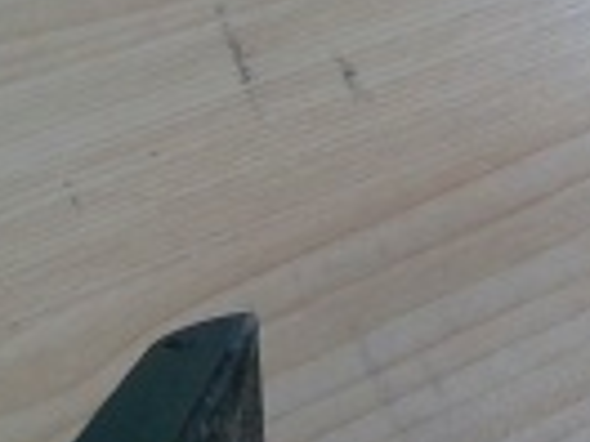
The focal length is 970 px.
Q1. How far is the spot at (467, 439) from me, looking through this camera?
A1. 15.4 centimetres.

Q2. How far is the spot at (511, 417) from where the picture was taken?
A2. 15.4 centimetres.

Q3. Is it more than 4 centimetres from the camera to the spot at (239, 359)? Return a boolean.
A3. True

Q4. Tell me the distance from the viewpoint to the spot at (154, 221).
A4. 20.1 centimetres.

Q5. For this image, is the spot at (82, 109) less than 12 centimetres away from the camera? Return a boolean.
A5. False

